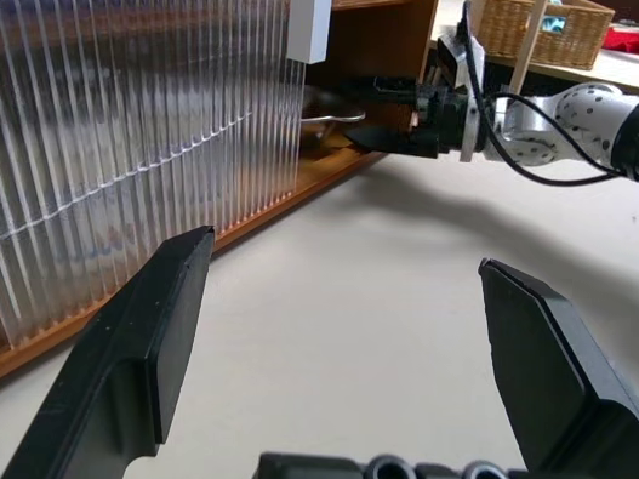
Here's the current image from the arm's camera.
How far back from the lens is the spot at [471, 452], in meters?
0.233 metres
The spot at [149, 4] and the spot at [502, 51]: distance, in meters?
0.972 metres
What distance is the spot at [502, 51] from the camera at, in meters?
1.013 metres
